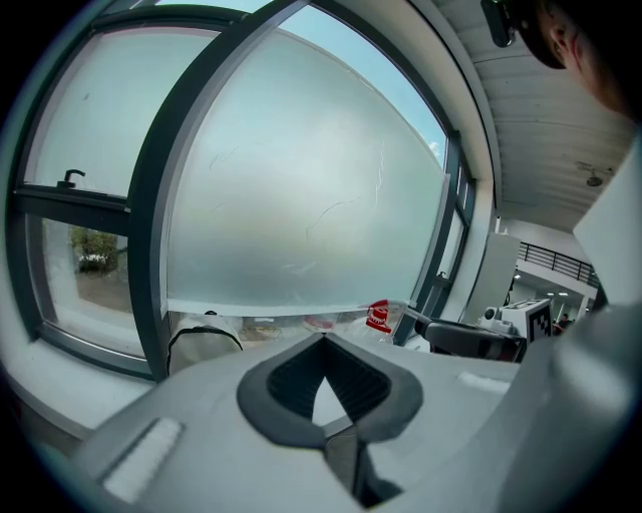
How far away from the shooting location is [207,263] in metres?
0.44

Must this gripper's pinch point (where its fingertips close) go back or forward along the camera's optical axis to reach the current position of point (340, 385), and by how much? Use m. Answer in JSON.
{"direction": "back", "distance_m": 0.028}

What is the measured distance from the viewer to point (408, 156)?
77.6cm

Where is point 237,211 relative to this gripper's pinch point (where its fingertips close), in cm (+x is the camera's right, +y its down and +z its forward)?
(-28.9, -20.0, 33.7)

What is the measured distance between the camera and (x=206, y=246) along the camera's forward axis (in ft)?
1.39

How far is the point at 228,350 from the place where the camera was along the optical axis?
38.2 centimetres

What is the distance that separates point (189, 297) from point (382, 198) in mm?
965

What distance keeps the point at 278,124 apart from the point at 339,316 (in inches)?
41.59

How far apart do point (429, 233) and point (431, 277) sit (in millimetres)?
367

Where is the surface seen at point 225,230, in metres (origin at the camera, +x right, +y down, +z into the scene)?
(-0.321, -0.084, 0.444)

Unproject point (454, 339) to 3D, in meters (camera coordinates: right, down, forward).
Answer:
(0.144, 0.091, 0.122)

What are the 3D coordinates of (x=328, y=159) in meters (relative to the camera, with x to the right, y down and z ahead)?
(0.023, -0.392, 0.549)

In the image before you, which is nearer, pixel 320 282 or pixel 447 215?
pixel 320 282

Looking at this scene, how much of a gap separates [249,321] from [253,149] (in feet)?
2.69

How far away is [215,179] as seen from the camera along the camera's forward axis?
1.269 ft

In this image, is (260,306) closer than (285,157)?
No

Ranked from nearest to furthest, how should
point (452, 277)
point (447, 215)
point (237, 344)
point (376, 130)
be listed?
point (237, 344) → point (376, 130) → point (447, 215) → point (452, 277)

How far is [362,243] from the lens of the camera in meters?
0.75

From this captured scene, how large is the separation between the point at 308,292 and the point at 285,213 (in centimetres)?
34.8

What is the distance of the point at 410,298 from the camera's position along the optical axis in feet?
3.93

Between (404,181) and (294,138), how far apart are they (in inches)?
27.17

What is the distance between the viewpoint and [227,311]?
50.2 cm

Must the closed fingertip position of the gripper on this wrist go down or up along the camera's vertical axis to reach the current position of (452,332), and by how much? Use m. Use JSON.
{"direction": "down", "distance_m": 0.029}

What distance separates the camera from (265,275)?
547 mm

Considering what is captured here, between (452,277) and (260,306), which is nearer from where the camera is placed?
(260,306)

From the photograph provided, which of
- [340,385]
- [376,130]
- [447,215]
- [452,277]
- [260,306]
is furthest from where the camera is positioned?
[452,277]

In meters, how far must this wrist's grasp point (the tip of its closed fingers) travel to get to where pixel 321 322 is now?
0.89
